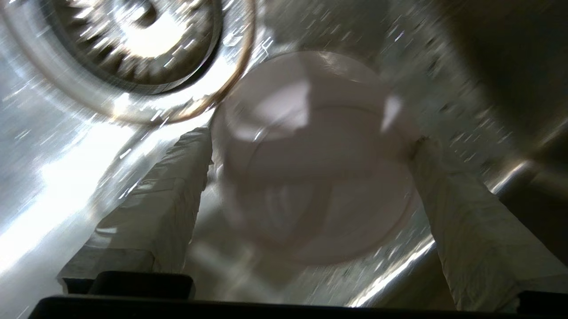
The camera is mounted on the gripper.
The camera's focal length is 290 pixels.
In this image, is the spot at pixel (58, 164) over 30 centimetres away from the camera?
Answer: no
